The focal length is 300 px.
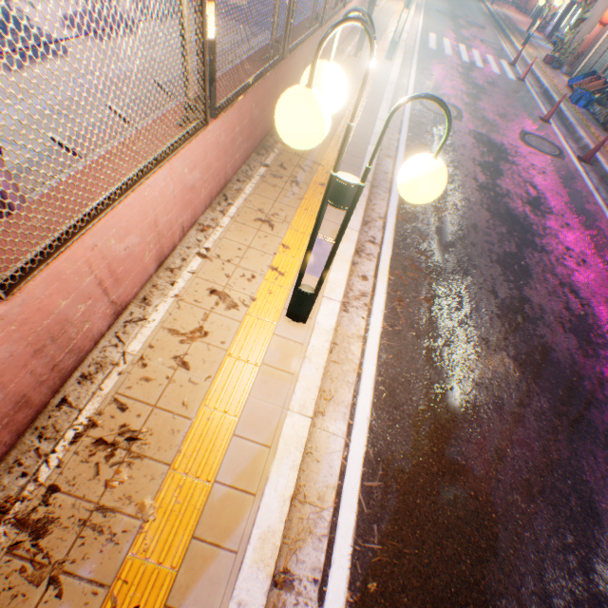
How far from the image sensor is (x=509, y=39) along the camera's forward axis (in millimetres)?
18781

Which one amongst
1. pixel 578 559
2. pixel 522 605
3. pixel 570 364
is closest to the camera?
pixel 522 605

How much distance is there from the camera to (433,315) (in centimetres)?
404

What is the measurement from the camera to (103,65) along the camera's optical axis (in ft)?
58.7

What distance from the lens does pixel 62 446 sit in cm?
219

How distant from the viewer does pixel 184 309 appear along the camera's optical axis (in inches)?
120

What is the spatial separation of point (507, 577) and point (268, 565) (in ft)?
6.67

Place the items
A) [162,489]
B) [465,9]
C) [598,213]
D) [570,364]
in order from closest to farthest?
[162,489] → [570,364] → [598,213] → [465,9]

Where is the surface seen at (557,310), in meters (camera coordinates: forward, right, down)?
(4.69, 3.90, 0.10)

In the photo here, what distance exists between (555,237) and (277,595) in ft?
23.9

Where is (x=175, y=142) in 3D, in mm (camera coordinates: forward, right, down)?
(2645, -1120, -1401)

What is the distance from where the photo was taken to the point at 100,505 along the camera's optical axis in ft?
6.70

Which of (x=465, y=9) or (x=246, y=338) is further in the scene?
(x=465, y=9)

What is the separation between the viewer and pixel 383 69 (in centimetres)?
918

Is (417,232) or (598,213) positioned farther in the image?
(598,213)

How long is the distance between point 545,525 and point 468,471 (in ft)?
2.56

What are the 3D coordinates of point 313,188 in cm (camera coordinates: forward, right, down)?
(474, 14, -180)

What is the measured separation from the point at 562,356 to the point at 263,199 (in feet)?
15.3

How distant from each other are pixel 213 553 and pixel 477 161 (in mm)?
8716

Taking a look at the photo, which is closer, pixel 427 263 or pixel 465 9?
pixel 427 263

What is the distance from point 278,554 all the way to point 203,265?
8.95 ft

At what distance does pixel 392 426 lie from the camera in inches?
120

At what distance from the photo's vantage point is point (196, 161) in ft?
10.4
